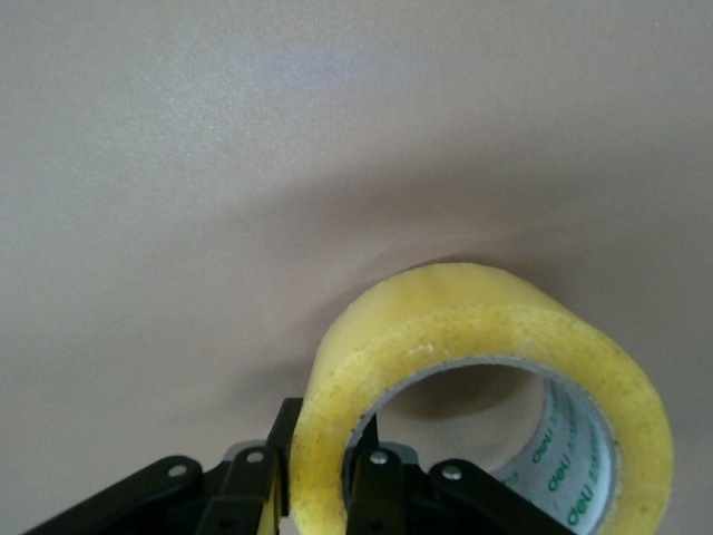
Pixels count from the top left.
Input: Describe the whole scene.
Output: A black gripper at the bottom of the view is holding a roll of yellowish packing tape by its rim. The roll's pale inner core has green lettering printed on it. Behind it is a plain greyish-beige surface with soft shadows.
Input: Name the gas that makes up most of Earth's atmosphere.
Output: Nitrogen
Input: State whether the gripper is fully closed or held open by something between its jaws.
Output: Held open by something
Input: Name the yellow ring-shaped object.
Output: A roll of tape
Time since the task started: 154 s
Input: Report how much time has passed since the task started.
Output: 154 seconds
Input: Which has the larger depth value, the spot at pixel (309, 31) or the spot at pixel (506, 395)?
Output: spot at pixel (506, 395)
Input: Judging by depth only, is the tape at (490, 357) nearer to the viewer than the spot at pixel (158, 133)?
Output: Yes
